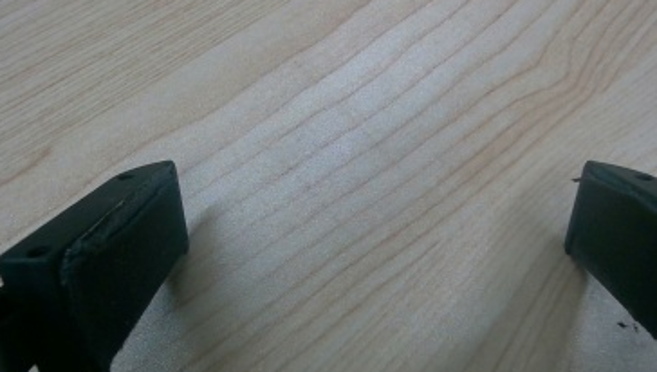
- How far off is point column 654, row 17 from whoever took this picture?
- Roughly 12 centimeters
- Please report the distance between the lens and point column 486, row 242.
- Roughly 10 centimeters
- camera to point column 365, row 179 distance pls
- Roughly 11 centimeters
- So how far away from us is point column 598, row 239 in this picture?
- Roughly 7 centimeters
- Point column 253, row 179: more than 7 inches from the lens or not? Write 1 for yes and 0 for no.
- 0
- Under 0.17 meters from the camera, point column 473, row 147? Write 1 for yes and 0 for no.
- 1
